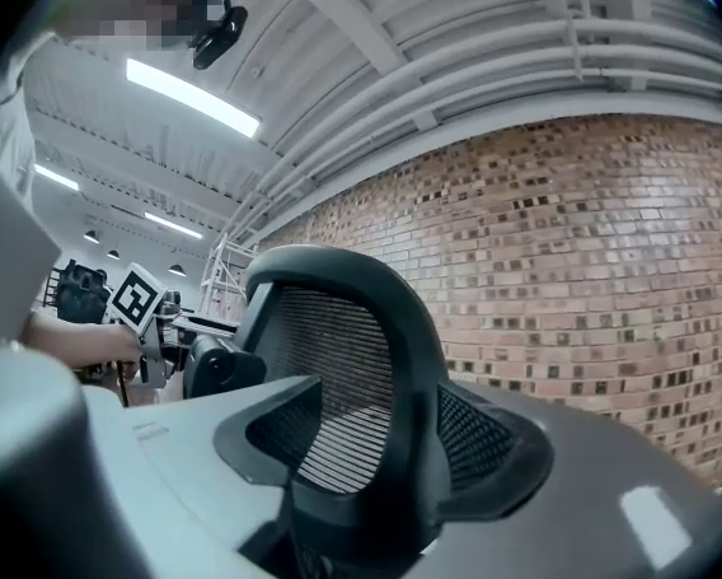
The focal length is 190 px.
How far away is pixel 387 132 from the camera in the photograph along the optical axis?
1.342 meters

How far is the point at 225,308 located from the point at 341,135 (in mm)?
2365

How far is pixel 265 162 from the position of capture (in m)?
1.878

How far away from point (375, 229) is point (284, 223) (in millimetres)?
1695

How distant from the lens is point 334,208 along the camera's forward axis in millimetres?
1678

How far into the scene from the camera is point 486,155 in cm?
83.0

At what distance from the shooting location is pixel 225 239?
1980mm

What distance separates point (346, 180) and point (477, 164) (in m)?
1.185

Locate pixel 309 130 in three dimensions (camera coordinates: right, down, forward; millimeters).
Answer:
(-552, -1597, 1591)

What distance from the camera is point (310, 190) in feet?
7.027

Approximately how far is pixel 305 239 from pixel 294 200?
0.971 metres

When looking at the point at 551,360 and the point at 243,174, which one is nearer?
the point at 551,360

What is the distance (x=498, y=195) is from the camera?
0.753 metres

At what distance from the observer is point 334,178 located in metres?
1.833

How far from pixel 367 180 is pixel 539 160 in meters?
1.220

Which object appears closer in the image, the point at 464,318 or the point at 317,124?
the point at 464,318

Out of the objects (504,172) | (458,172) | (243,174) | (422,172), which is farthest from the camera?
(243,174)

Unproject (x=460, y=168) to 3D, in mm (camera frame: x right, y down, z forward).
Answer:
(577, -712, 925)

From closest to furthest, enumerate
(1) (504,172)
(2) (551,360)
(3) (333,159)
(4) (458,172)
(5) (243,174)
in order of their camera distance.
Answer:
(2) (551,360) → (1) (504,172) → (4) (458,172) → (3) (333,159) → (5) (243,174)

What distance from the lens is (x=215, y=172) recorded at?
7.261 feet

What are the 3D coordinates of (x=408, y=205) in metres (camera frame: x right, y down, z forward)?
(0.293, -0.525, 1.115)

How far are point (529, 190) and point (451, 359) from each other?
878 millimetres

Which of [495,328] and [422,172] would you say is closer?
[495,328]
